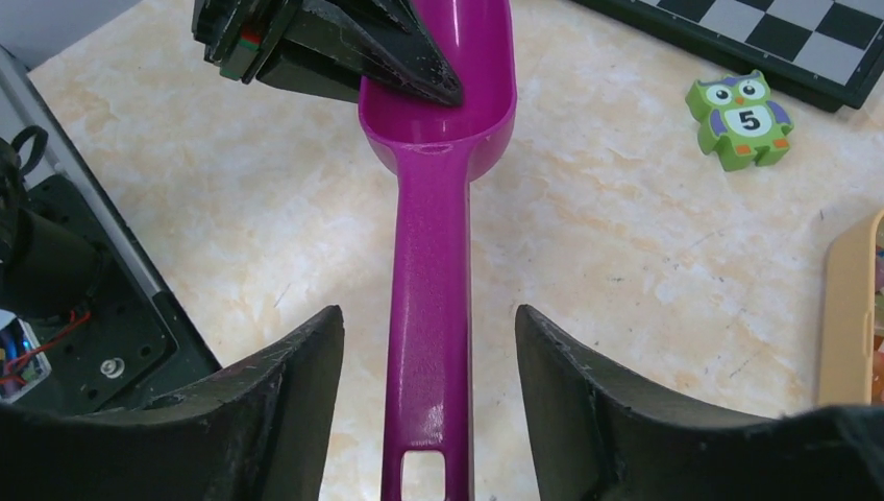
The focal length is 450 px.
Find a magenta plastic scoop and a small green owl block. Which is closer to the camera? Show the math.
Magenta plastic scoop: pixel (440, 145), depth ≈ 14.5 cm
Small green owl block: pixel (746, 125), depth ≈ 30.6 cm
Compare the depths: 14.5 < 30.6
Closer to the camera: magenta plastic scoop
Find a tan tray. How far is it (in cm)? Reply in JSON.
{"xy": [849, 347], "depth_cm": 23.6}
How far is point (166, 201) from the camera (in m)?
0.35
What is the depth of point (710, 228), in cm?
30.1
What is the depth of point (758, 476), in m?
0.04
